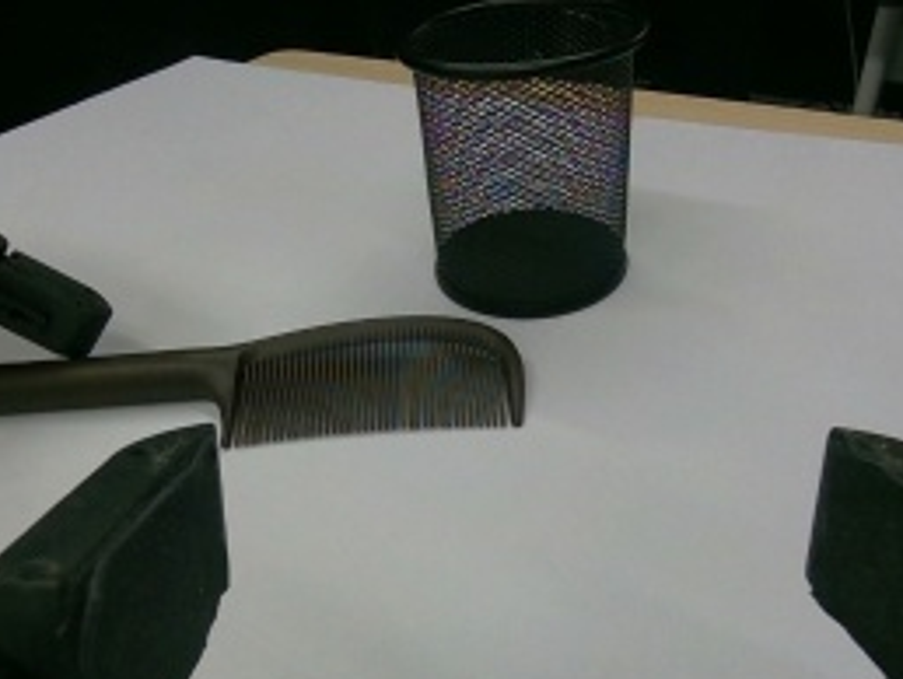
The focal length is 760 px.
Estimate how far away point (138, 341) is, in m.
0.325
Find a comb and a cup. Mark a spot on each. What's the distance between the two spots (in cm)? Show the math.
Comb: at (421, 372), depth ≈ 28.3 cm
Cup: at (505, 183), depth ≈ 26.9 cm
Gap across the image ≈ 7.3 cm
Depth gap = 28.3 − 26.9 = 1.4 cm
Straight-line distance = √(gap across the image² + depth gap²) = √(7.3² + 1.4²) = 7.4 cm
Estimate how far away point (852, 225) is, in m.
0.335
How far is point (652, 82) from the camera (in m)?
1.976
